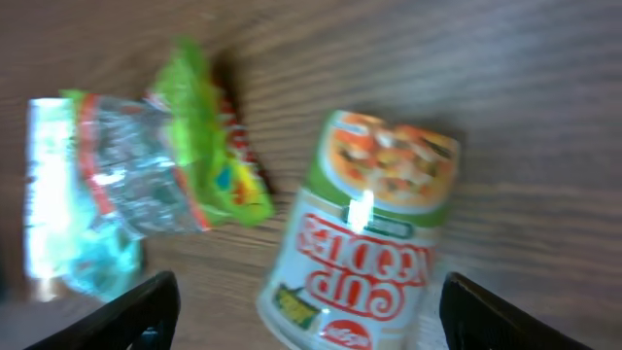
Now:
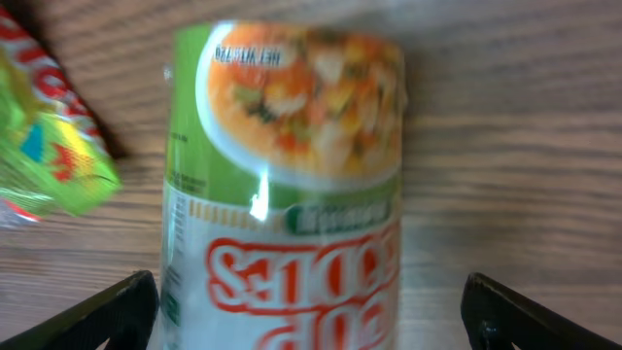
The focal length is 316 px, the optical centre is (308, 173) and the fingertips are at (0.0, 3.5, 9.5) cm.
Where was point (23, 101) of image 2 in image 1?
[223, 150]
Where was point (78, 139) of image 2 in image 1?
[248, 178]
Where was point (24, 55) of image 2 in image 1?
[227, 123]
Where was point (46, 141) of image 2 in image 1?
[230, 177]
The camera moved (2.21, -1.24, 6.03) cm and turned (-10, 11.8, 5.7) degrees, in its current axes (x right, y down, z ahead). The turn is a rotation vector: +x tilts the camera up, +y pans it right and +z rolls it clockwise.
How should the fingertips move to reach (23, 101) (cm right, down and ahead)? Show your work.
In image 1: (223, 150)
Lens distortion: small
Corrected for the turn = (223, 150) rotated by (10, -11.8, -5.7) degrees = (139, 102)
Parallax in x = 139 - 23 = 116 px
Pixels from centre = 139 - 308 = -169 px
Depth = (focal length × move right - pixels from centre × move ahead) / parallax = (316 × 2.21 - (-169) × 6.03) / 116 = (698.36 - (-1019.07)) / 116 = 1717.43 / 116 = 14.8 cm
Right of the camera ≈ -13.5 cm
Down from the camera ≈ -3.4 cm
Offset = (right, down, depth) - fingertips = (-13.5, -3.4, 14.8) - (0.0, 3.5, 9.5) = (-13.5, -6.9, 5.3) cm
Would closing now pinch that exact spot? no
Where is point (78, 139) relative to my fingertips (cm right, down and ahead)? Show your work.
In image 1: (248, 178)
Lens distortion: small
Corrected for the turn = (248, 178) rotated by (10, -11.8, -5.7) degrees = (174, 131)
Parallax in x = 174 - 78 = 96 px
Pixels from centre = 174 - 308 = -134 px
Depth = (focal length × move right - pixels from centre × move ahead) / parallax = (316 × 2.21 - (-134) × 6.03) / 96 = (698.36 - (-808.02)) / 96 = 1506.38 / 96 = 15.7 cm
Right of the camera ≈ -11.6 cm
Down from the camera ≈ -1.7 cm
Offset = (right, down, depth) - fingertips = (-11.6, -1.7, 15.7) - (0.0, 3.5, 9.5) = (-11.6, -5.2, 6.2) cm
Would closing now pinch that exact spot? no
